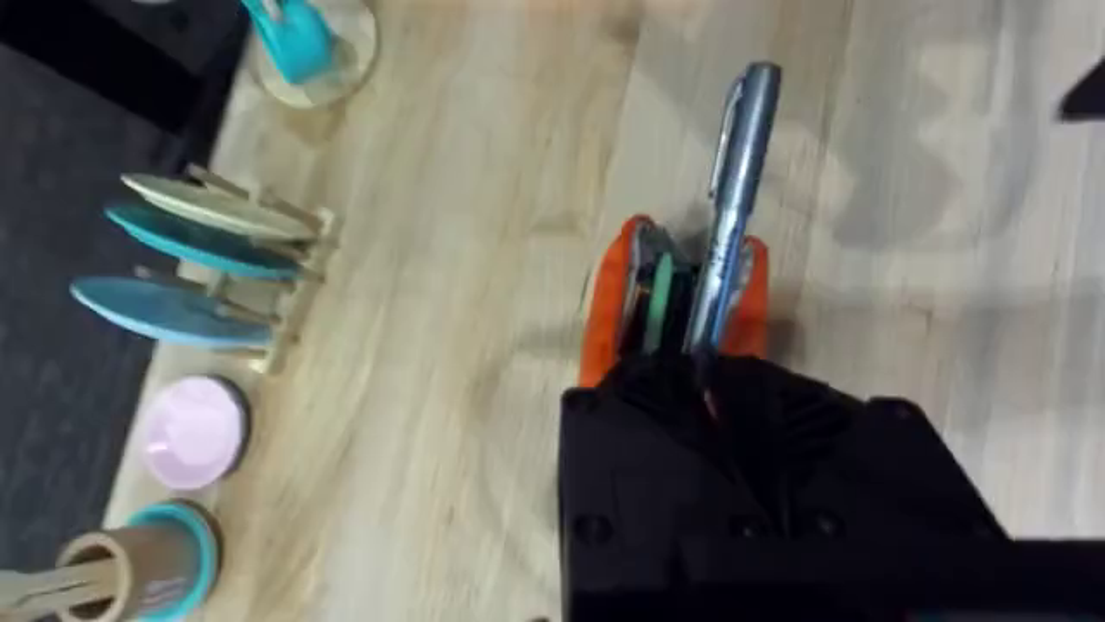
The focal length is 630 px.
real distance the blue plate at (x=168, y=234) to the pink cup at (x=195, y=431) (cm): 16.3
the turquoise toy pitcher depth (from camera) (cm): 41.1
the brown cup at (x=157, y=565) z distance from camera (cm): 40.1
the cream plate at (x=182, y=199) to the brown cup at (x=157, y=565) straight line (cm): 23.2
